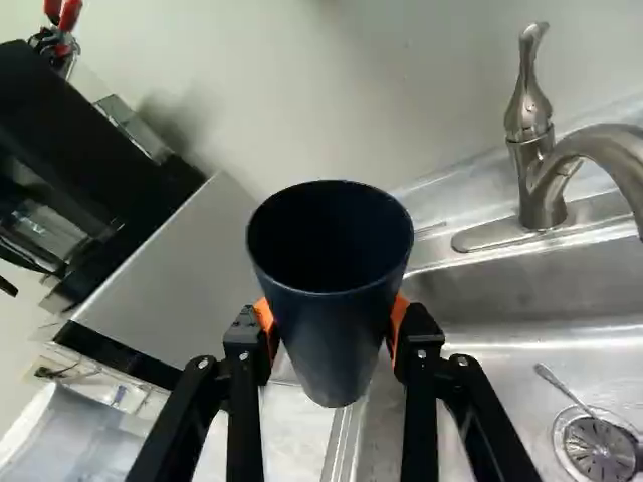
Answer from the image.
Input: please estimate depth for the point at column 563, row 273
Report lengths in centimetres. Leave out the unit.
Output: 35.7
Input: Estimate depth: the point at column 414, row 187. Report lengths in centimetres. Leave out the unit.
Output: 47.2
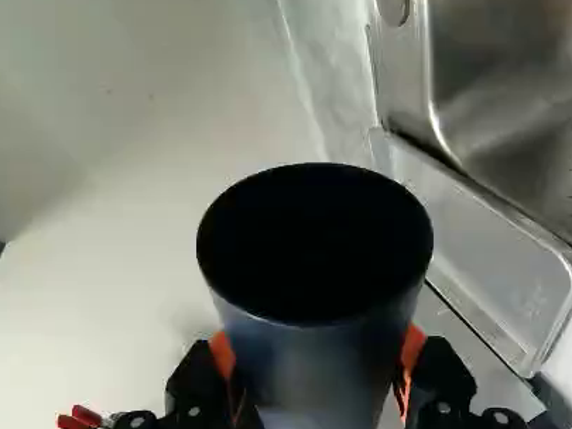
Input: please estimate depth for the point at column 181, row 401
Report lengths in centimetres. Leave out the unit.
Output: 11.6
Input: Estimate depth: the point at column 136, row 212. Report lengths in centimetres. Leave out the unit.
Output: 49.5
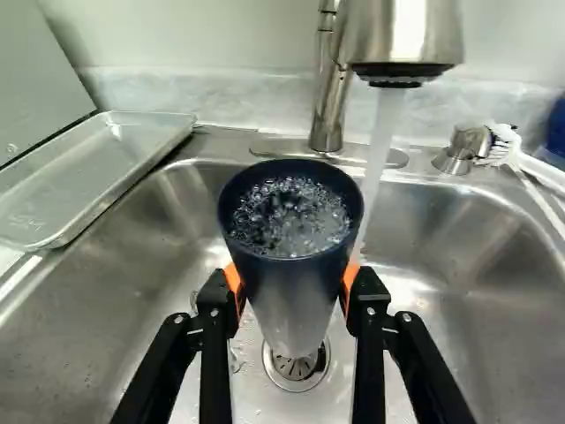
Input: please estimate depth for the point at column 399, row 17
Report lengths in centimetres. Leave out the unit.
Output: 8.4
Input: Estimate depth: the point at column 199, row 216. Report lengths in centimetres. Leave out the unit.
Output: 41.8
